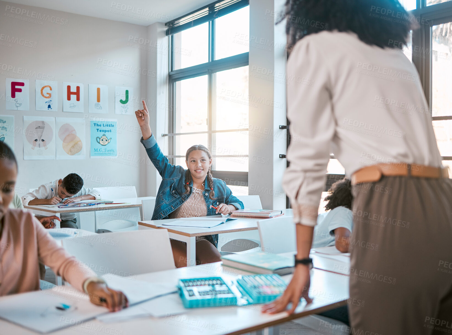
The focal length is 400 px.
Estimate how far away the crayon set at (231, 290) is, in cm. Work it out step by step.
Endpoints: (179, 293), (286, 287)
Physical size ≈ 31.5 cm
Apparent size = √((286 − 179)² + (293 − 287)²) = 107 px
Depth = focal length × physical size ÷ apparent size = 400 × 31.5 ÷ 107 = 117.8 cm
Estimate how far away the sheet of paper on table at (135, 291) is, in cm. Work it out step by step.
Endpoints: (102, 276), (175, 292)
Physical size ≈ 23.4 cm
Apparent size = √((175 − 102)² + (292 − 276)²) = 75 px
Depth = focal length × physical size ÷ apparent size = 400 × 23.4 ÷ 75 = 124.8 cm
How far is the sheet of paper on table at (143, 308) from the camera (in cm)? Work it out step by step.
Endpoints: (98, 320), (182, 302)
Physical size ≈ 23.1 cm
Apparent size = √((182 − 98)² + (320 − 302)²) = 86 px
Depth = focal length × physical size ÷ apparent size = 400 × 23.1 ÷ 86 = 107.4 cm
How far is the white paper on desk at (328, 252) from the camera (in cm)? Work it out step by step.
Endpoints: (311, 250), (350, 254)
Physical size ≈ 18.8 cm
Apparent size = √((350 − 311)² + (254 − 250)²) = 39 px
Depth = focal length × physical size ÷ apparent size = 400 × 18.8 ÷ 39 = 192.8 cm
